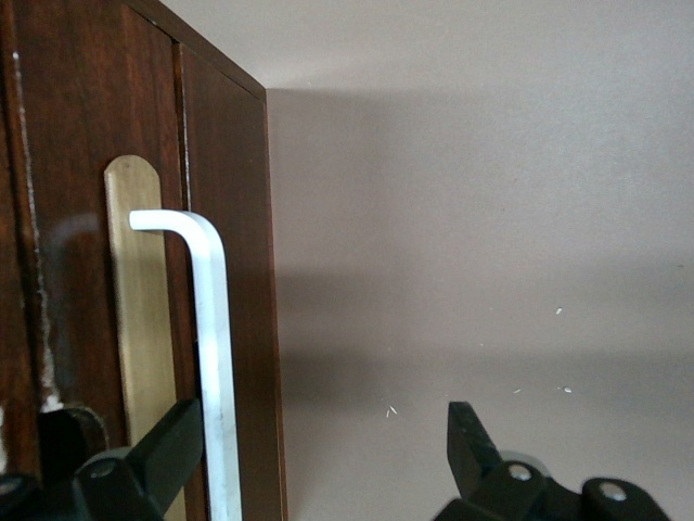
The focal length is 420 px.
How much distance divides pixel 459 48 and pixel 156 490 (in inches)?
11.30

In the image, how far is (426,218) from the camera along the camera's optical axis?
0.948 feet

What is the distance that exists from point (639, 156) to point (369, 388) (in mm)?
235

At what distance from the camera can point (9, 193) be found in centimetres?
11.3

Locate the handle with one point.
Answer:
[215, 347]

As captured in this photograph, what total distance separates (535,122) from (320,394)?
24.1cm

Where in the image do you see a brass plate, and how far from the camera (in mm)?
(136, 326), 156 mm

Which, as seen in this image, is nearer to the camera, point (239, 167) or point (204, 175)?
point (204, 175)

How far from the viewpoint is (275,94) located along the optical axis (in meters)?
0.30

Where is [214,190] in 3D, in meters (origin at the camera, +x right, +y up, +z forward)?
(-0.072, 0.040, 0.223)

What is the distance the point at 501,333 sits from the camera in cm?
28.7

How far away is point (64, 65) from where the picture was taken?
0.13 meters

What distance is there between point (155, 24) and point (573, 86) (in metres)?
0.24

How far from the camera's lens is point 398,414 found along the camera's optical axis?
307 millimetres

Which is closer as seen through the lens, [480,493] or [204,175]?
[480,493]

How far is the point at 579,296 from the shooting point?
27.6 cm

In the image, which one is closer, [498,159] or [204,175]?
[204,175]

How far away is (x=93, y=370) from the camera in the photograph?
140 mm

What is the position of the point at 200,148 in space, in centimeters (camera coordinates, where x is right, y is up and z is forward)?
(-7.5, 5.9, 21.0)
